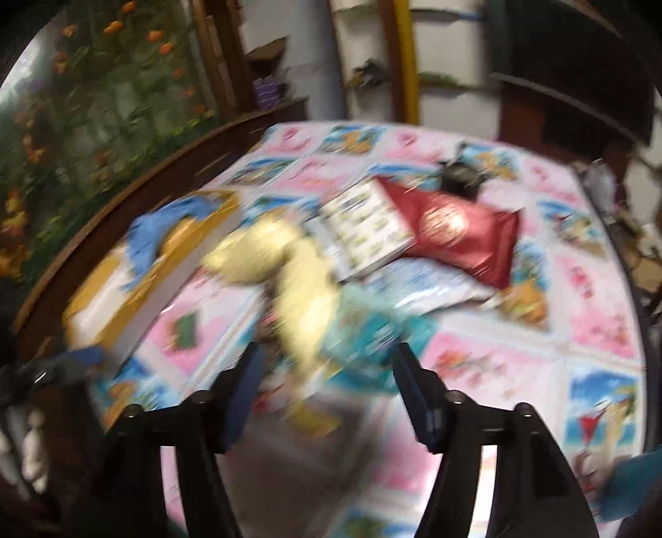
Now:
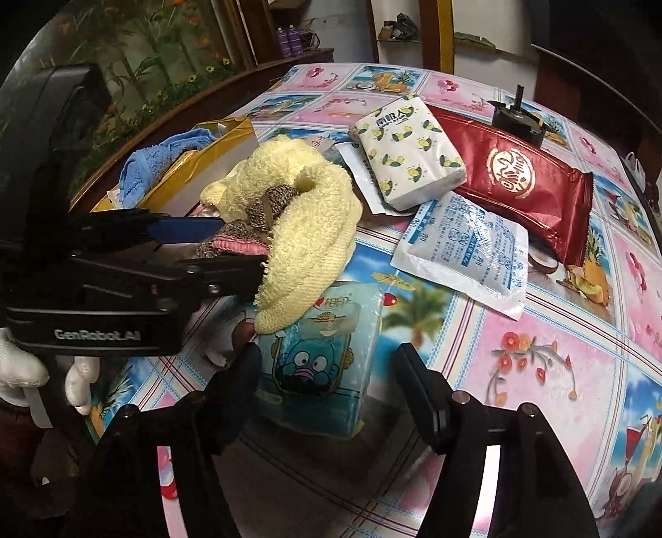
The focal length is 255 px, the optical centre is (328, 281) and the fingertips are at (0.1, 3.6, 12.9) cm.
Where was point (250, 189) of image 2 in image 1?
[246, 262]
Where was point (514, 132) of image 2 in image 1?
[450, 190]
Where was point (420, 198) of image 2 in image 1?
[378, 265]
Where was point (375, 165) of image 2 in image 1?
[343, 243]
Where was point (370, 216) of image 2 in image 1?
[341, 280]
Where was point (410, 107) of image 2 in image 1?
[368, 191]
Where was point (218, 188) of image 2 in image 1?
[218, 258]
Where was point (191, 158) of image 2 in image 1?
[194, 228]
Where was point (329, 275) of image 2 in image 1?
[317, 330]
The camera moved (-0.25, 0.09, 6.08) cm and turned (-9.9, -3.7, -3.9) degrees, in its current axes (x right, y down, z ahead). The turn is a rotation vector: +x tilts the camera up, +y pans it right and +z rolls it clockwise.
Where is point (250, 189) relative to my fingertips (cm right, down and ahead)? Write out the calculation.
Match in image 1: (246, 262)
Lens distortion: too large to triangulate
Depth by eye: about 16.2 cm
Right of the camera: about -5.4 cm
Down from the camera: about -6.3 cm
From the fingertips = (right, down, depth) - fingertips = (-5.4, -6.3, 16.2) - (0.1, 3.6, 12.9) = (-5.5, -9.9, 3.3) cm
If I closed now, would that point be between the fingertips? no
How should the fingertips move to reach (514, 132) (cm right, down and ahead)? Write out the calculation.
Match in image 1: (450, 190)
Lens distortion: too large to triangulate
Depth by eye: about 15.4 cm
Right of the camera: about 16.7 cm
Down from the camera: about -13.4 cm
From the fingertips = (right, down, depth) - fingertips = (16.7, -13.4, 15.4) - (0.1, 3.6, 12.9) = (16.6, -17.0, 2.5) cm
If I closed now, would that point be between the fingertips? no
